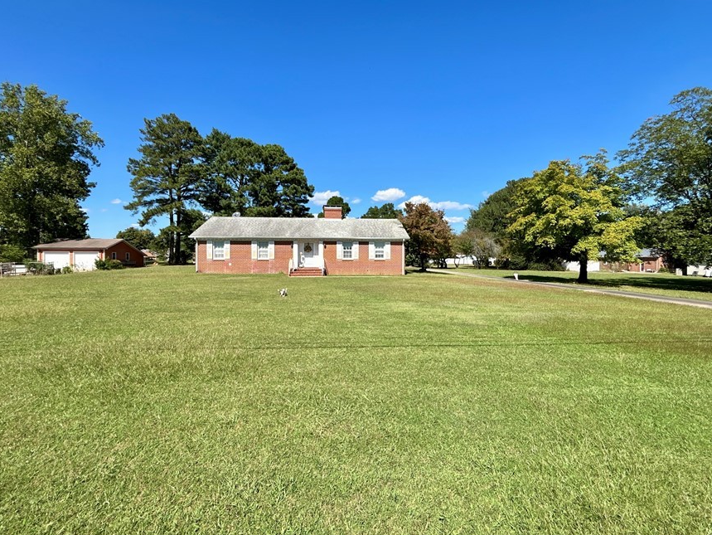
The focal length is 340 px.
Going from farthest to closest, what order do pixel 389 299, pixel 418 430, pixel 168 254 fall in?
pixel 168 254 > pixel 389 299 > pixel 418 430

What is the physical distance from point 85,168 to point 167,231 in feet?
33.5

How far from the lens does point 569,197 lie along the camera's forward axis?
22.3 metres

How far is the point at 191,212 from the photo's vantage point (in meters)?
42.7

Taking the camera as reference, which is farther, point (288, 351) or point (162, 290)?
point (162, 290)

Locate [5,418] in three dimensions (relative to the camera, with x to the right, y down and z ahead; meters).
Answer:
(-3.46, 1.49, 3.52)

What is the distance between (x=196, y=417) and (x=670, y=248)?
2443 cm

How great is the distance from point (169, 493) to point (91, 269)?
39.5m

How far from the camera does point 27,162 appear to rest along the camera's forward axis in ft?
111

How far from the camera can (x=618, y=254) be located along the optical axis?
20.3m

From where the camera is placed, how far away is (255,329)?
7473 millimetres

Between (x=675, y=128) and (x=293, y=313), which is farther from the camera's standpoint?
(x=675, y=128)

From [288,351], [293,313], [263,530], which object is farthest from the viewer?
[293,313]

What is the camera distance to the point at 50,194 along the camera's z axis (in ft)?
116

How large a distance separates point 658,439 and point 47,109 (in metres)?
47.8

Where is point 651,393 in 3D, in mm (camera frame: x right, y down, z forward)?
(3707, 1581, 4151)

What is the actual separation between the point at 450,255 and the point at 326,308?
32501 millimetres

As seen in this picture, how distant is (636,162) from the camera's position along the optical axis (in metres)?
20.7

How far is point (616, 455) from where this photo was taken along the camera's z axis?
9.34 ft

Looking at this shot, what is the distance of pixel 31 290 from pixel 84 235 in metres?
38.4

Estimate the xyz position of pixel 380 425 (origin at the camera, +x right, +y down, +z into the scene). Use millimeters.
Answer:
(254, 1559, 3377)

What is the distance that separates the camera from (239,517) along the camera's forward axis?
2.19 metres

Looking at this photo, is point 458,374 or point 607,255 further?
point 607,255
